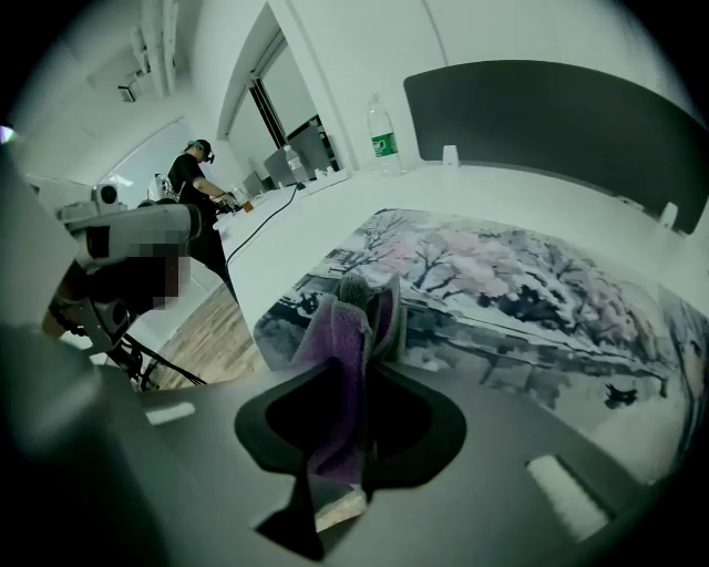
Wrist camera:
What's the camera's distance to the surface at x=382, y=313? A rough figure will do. 11 centimeters
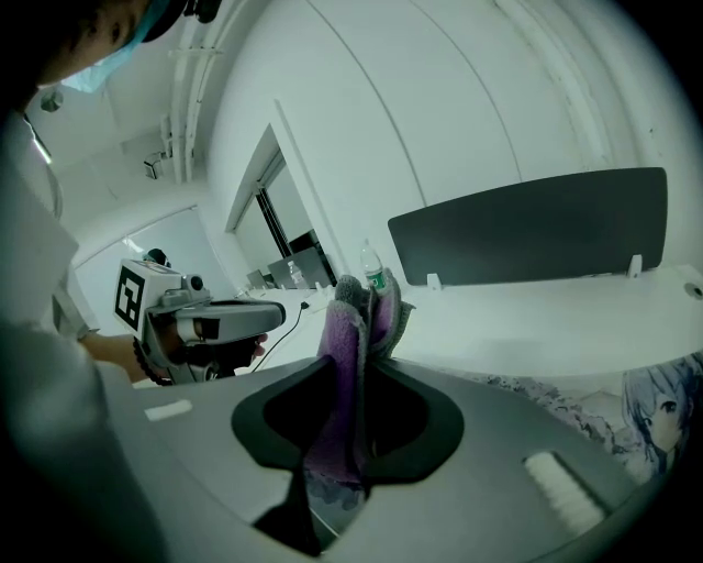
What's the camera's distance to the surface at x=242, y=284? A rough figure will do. 235 centimeters
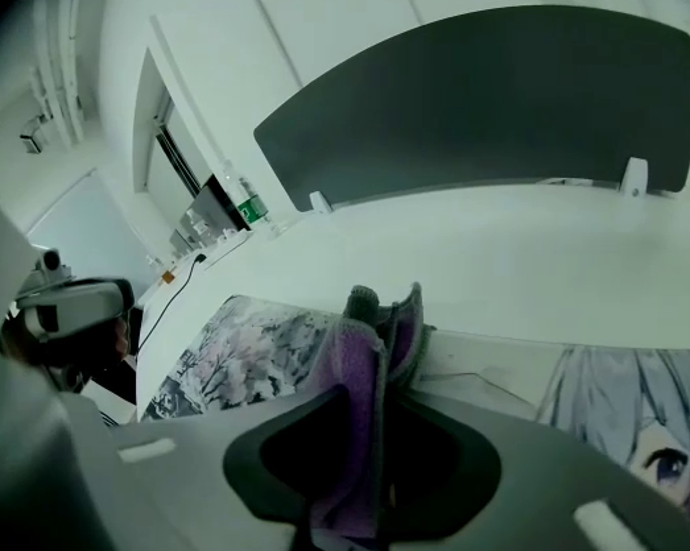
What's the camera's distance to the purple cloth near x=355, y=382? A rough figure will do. 9 centimeters
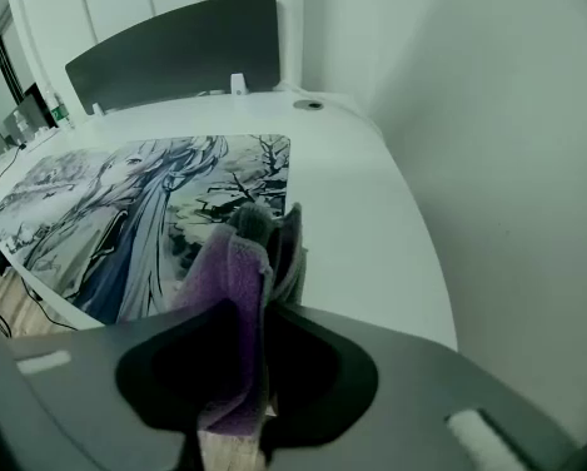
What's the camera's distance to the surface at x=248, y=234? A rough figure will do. 11 centimeters
